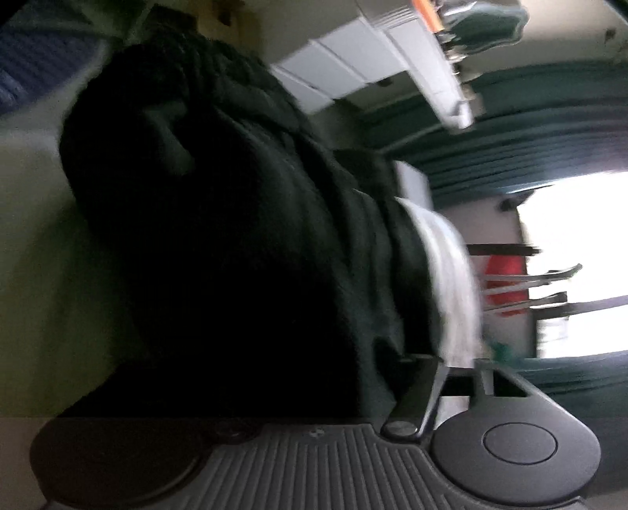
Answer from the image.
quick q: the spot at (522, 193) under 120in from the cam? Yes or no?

yes

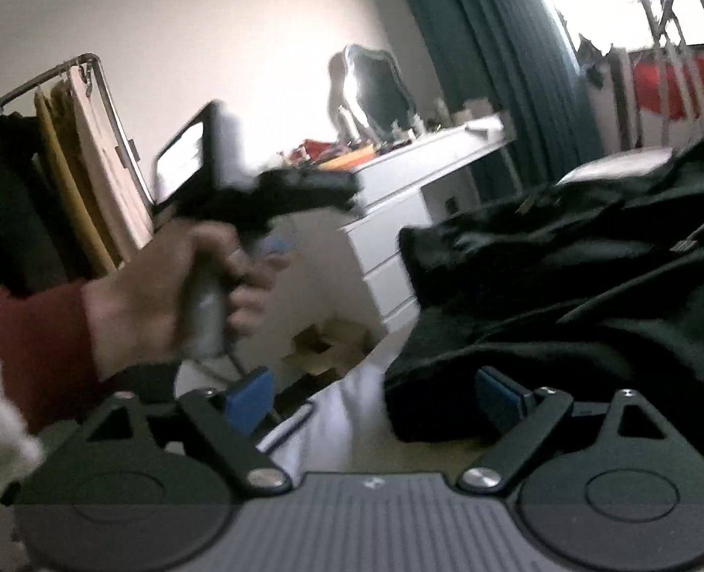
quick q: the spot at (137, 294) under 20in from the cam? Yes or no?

yes

